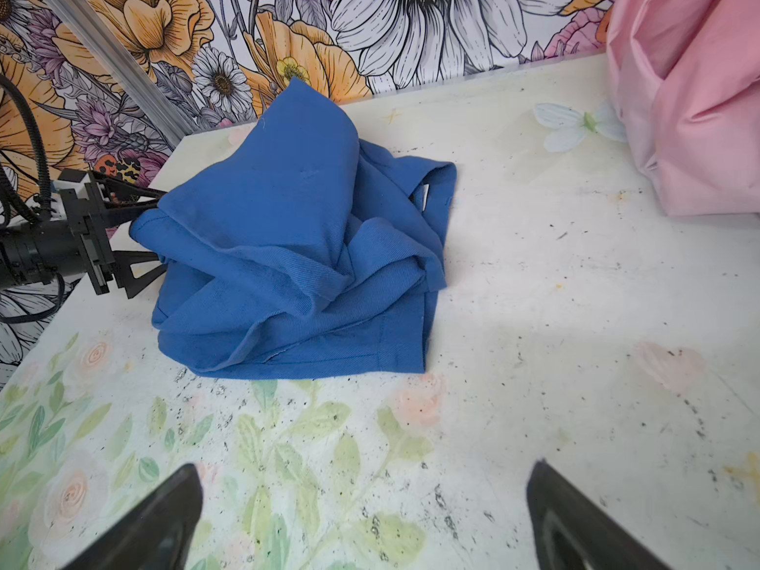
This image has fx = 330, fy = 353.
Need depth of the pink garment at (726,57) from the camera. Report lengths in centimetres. 19.3 cm
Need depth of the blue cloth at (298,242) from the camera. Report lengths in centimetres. 29.2 cm
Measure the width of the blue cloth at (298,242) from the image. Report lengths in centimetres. 31.6 cm
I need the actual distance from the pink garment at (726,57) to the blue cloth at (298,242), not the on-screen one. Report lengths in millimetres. 301 mm
